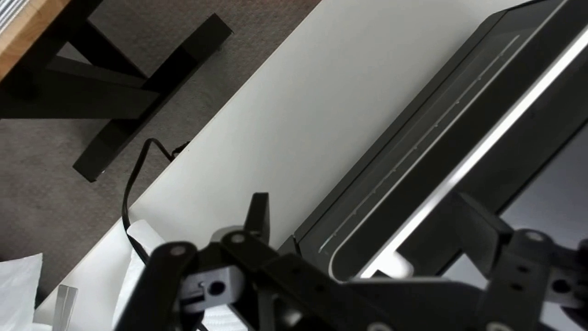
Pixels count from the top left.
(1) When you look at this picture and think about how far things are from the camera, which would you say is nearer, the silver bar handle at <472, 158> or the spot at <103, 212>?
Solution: silver bar handle at <472, 158>
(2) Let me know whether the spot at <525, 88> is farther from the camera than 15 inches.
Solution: No.
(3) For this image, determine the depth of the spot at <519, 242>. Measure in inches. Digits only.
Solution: 4.4
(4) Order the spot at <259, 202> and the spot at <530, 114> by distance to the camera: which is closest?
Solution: spot at <259, 202>
